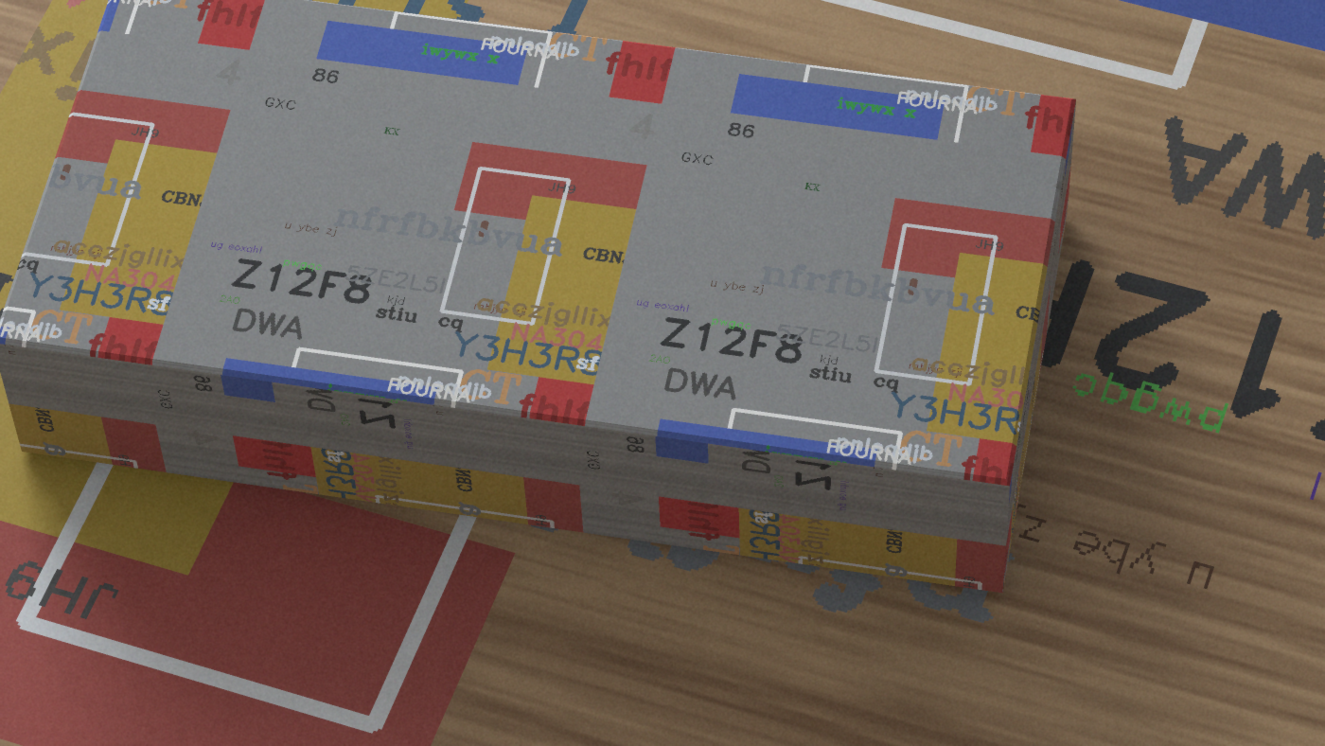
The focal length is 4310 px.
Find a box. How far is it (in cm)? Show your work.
Position in the image: (548, 281)
Edges: (40, 202), (1044, 346)
Span in the image = √((1044 - 40)² + (346 - 202)²) = 1014 px
Real span ≈ 17.9 cm
Depth = focal length · real span / span in the image = 4310 · 17.9 / 1014 = 76.1 cm
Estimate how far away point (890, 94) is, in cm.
77.2
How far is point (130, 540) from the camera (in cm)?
76.5
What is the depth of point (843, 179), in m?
0.76
